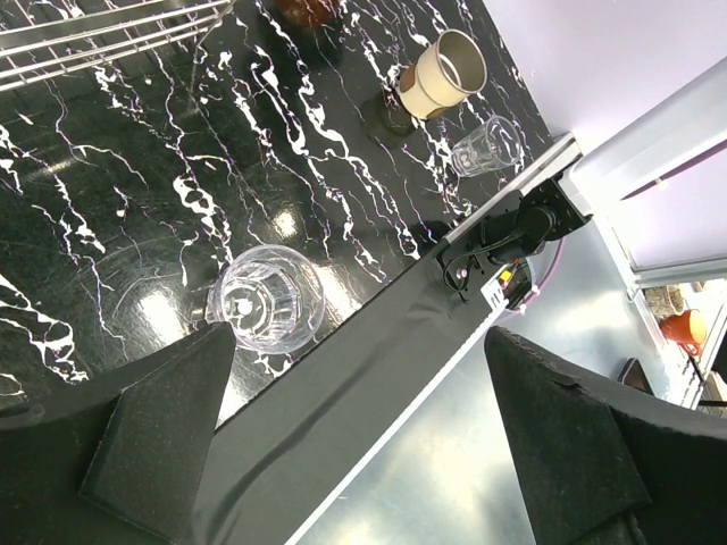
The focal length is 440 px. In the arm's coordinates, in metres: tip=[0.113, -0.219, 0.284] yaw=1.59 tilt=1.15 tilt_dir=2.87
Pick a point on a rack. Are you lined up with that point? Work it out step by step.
Rack: at (119, 25)
Where the gripper would land if lowered straight down: (189, 351)
Error right in the image ≈ -0.083 m
Error up in the image ≈ 0.223 m
Image right, in the arm's axes = (cos(yaw), sin(yaw)) = (cos(1.59), sin(1.59)) = (-0.019, 1.000)
Image up, in the arm's axes = (-sin(yaw), cos(yaw)) = (-1.000, -0.019)
Move = error right × image right + error up × image up = -0.083 × (-0.019, 1.000) + 0.223 × (-1.000, -0.019) = (-0.221, -0.087) m
Target = tip + move = (0.113, -0.219) + (-0.221, -0.087) = (-0.108, -0.306) m
Distance to move = √((-0.221)² + (-0.087)²) = 0.238 m
Lined up (within 0.02 m)? 0.238 ≥ 0.02, so no
